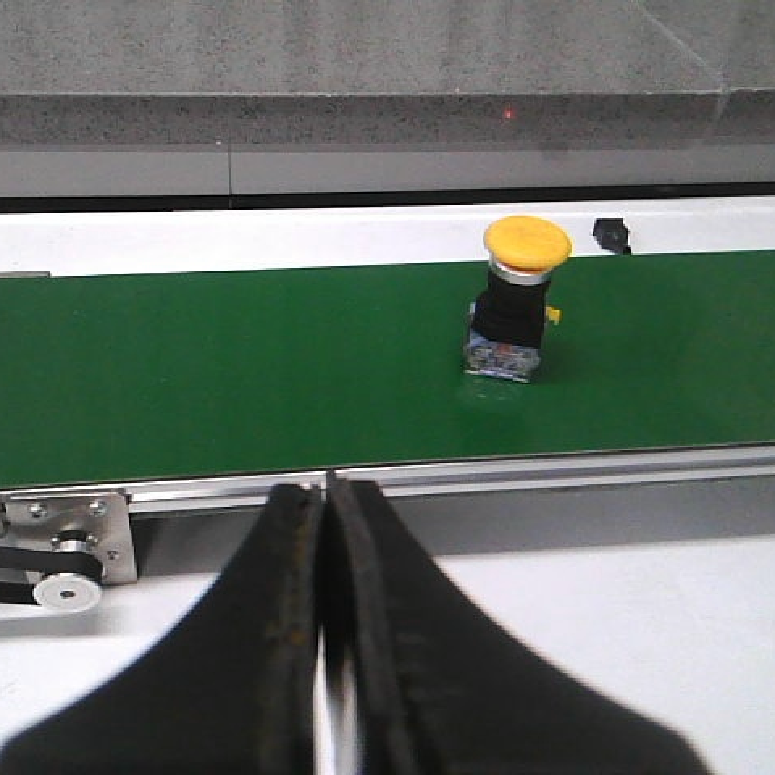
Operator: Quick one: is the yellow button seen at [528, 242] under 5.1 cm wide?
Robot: yes
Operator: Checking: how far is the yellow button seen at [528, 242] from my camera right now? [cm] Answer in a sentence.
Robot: It's roughly 36.1 cm from the lens.
